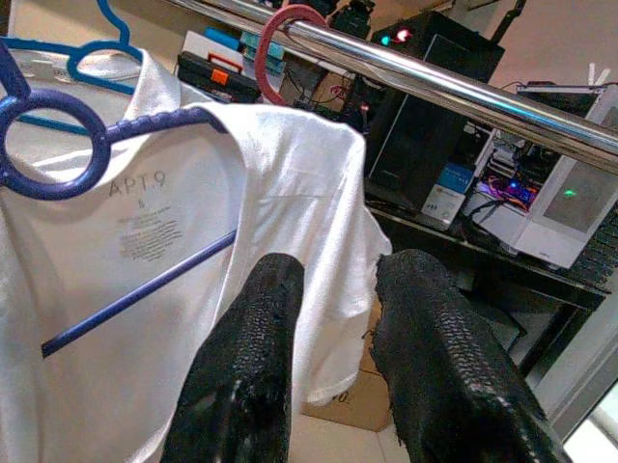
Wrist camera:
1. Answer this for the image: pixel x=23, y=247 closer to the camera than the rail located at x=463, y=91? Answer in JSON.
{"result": true}
